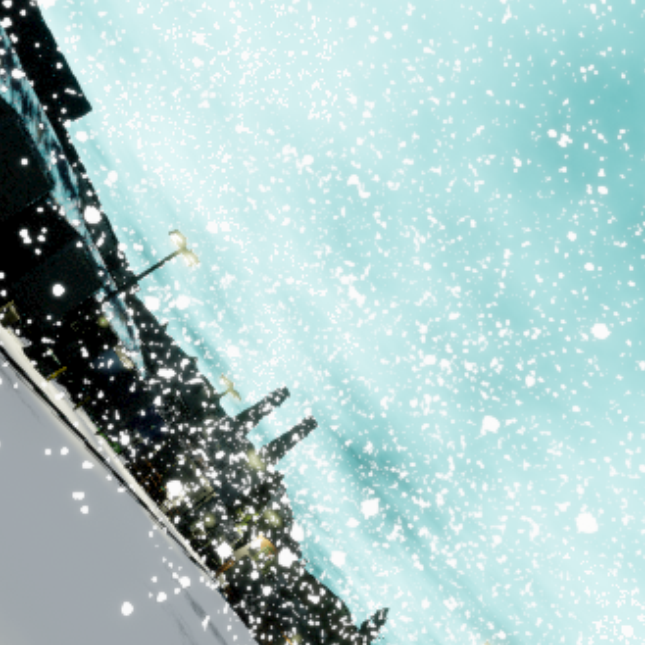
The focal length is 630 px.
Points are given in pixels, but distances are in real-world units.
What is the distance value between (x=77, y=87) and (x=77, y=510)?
26.2 metres

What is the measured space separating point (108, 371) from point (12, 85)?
112ft

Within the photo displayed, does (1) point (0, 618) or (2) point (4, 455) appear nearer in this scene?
(1) point (0, 618)

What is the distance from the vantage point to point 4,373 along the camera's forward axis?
20540 millimetres

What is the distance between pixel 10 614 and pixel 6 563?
1.20 metres

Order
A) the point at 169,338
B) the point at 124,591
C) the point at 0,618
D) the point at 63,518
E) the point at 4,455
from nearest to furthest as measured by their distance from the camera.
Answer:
1. the point at 0,618
2. the point at 4,455
3. the point at 63,518
4. the point at 124,591
5. the point at 169,338

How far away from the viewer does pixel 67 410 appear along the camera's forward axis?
1232 inches

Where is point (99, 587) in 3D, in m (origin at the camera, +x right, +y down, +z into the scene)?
(-4.52, 5.33, 12.07)

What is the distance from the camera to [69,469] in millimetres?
19525

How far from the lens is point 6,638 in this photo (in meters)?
6.30

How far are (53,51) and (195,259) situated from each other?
41.9 feet

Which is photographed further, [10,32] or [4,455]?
[10,32]

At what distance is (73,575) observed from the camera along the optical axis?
425 inches

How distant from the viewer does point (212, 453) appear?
72.4 metres

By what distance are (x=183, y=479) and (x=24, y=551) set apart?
53.0 meters

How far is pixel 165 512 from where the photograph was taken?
55.3 m

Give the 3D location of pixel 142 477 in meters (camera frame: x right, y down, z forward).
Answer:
(-15.31, 13.07, 51.03)

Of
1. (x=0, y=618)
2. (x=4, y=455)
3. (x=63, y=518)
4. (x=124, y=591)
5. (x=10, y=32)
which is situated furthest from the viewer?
(x=10, y=32)

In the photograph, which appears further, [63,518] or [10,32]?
[10,32]

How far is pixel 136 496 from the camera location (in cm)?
3790

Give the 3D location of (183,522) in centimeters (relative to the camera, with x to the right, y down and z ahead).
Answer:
(-1340, 1902, 5781)

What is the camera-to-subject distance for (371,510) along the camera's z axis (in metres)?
5.53

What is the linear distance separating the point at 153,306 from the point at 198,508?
58.5 meters
